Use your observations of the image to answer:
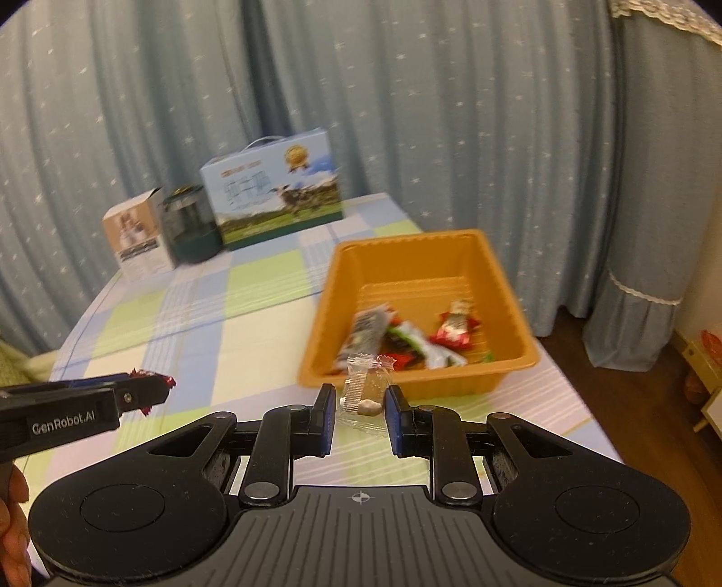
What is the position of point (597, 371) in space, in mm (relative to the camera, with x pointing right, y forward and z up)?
(990, 1146, -246)

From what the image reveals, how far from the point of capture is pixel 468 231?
0.46 meters

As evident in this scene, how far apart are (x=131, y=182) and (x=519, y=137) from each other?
1194 millimetres

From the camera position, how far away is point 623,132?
0.81 meters

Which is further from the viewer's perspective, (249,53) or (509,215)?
(509,215)

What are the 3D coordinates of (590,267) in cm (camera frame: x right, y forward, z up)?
(97.1, 118.0, 19.0)

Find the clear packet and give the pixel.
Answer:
[366, 384]

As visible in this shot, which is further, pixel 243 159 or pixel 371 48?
pixel 371 48

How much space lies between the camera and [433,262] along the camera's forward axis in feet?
1.58

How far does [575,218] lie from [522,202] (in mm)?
211

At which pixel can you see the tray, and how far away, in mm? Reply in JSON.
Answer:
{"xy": [408, 241], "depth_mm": 473}

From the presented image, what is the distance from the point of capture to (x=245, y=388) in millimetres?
383

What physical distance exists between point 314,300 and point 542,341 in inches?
47.59

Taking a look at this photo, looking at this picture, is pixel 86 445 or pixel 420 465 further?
pixel 86 445

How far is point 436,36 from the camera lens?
2.200 feet

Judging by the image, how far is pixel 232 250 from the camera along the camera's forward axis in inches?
27.84

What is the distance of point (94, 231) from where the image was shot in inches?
30.61

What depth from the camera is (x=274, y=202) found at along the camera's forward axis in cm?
67.7

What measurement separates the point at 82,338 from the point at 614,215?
1725 mm
